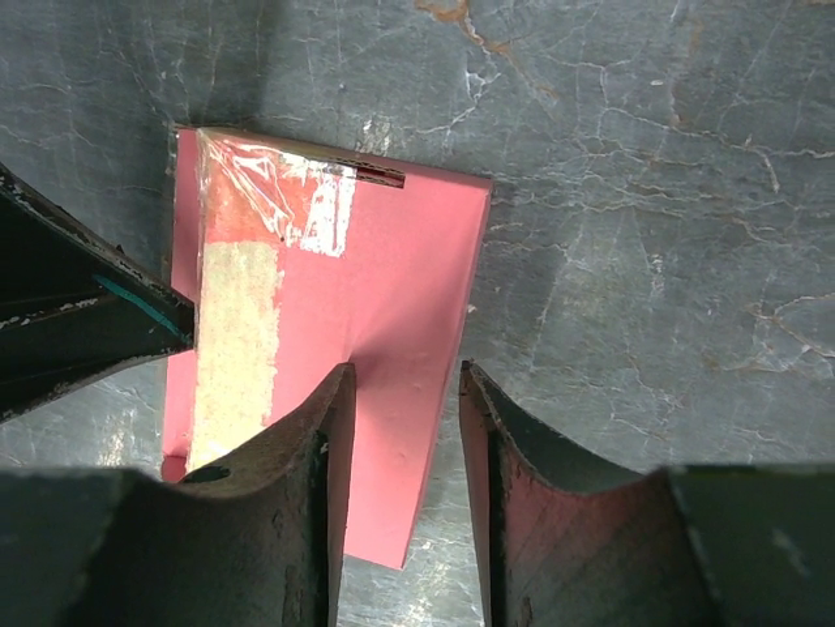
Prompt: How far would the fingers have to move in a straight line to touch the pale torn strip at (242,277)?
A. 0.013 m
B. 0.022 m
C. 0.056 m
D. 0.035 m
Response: C

